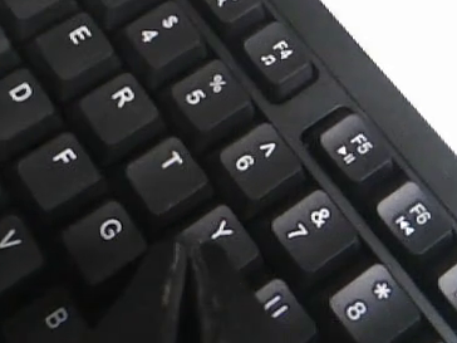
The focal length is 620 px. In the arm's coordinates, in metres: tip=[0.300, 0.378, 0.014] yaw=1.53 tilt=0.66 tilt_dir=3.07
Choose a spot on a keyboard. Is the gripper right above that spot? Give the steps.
Keyboard: at (49, 72)
Going straight down, the gripper lands at: (185, 322)
Error right in the picture ≈ -0.032 m
Error up in the picture ≈ 0.054 m
Picture right, in the arm's axes = (cos(yaw), sin(yaw)) = (cos(1.53), sin(1.53)) = (0.041, 0.999)
Picture up, in the arm's axes = (-sin(yaw), cos(yaw)) = (-0.999, 0.041)
Move = error right × picture right + error up × picture up = -0.032 × (0.041, 0.999) + 0.054 × (-0.999, 0.041) = (-0.055, -0.030) m
Target = tip + move = (0.300, 0.378) + (-0.055, -0.030) = (0.245, 0.348) m
Length of the move = √((-0.055)² + (-0.030)²) = 0.063 m
Lined up (within 0.02 m)? 0.063 ≥ 0.02, so no
